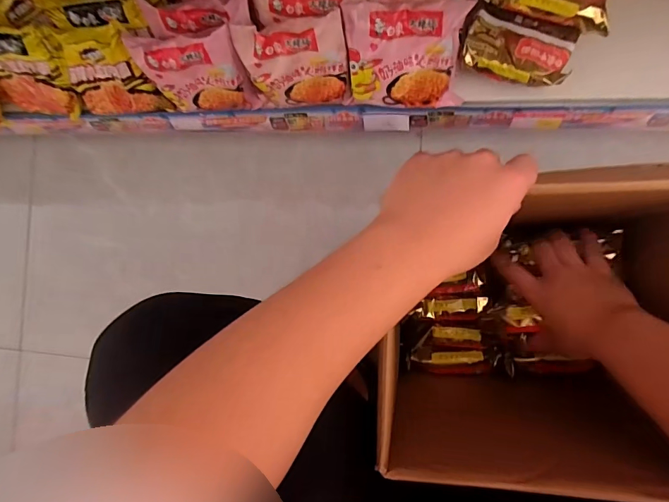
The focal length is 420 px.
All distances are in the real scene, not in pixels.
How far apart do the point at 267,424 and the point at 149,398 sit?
2.96 inches

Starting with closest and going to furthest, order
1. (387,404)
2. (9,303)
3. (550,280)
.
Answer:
1. (387,404)
2. (550,280)
3. (9,303)

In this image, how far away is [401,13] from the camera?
1.674 ft

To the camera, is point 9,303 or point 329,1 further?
point 9,303

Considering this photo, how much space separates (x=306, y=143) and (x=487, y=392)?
501mm

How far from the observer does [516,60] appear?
530 millimetres

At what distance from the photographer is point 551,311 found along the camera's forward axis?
438 millimetres

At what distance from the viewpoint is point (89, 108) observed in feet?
2.257

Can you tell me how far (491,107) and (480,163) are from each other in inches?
14.23

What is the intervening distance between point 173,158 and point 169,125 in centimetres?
13.2

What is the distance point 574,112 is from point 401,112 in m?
0.239

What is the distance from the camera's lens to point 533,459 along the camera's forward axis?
0.406m

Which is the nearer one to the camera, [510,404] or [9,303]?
[510,404]

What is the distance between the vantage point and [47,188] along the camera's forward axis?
85.6cm

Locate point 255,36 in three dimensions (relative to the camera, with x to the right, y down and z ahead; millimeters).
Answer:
(-100, -274, 532)

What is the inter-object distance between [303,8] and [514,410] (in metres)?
0.568

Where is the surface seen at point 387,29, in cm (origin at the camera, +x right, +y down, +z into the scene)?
(6.6, -27.7, 52.2)

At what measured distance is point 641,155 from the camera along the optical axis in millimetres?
687

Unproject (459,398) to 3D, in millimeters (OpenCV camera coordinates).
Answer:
(163, 193, 547)

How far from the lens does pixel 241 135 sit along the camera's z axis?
78.1 cm

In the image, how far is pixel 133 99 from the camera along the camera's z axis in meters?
0.638

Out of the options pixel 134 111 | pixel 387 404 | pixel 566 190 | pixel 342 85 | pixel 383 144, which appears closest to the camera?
pixel 387 404

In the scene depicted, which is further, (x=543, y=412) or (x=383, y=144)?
(x=383, y=144)
